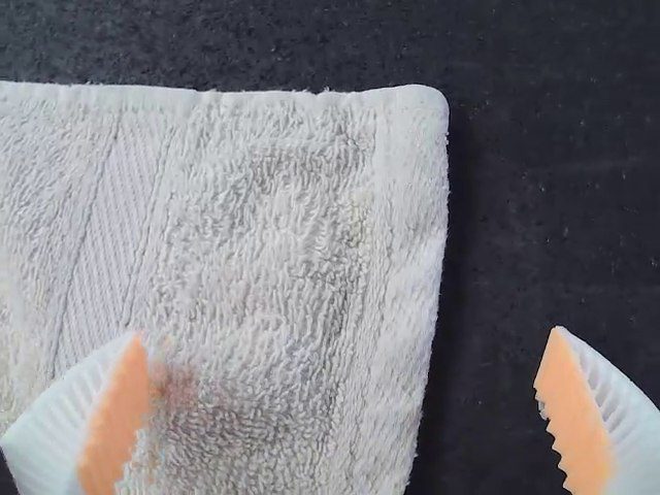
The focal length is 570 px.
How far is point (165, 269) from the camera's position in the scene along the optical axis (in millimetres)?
126

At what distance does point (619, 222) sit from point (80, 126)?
0.143 meters

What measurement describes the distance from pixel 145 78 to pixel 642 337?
146mm

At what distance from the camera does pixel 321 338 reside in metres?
0.119

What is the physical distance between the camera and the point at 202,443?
116mm

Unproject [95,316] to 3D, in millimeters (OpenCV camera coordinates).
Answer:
(-58, 14, 125)

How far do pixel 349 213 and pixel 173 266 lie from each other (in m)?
0.042

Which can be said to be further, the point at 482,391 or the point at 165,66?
the point at 165,66

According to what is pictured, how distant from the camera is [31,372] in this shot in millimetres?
121

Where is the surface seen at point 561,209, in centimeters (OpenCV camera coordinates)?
(5.3, -1.2, 12.4)

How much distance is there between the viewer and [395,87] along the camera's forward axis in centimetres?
13.3

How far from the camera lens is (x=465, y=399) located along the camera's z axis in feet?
0.381

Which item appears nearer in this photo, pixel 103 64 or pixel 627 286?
pixel 627 286

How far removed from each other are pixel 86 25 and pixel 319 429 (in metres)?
0.142

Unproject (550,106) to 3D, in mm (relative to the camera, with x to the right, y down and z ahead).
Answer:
(54, -39, 131)

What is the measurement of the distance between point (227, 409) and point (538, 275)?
7.5cm

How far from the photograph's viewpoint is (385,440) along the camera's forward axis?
11.5cm

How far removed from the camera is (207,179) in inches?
5.12

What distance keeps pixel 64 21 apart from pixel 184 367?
12.6 cm

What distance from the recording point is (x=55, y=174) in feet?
0.444
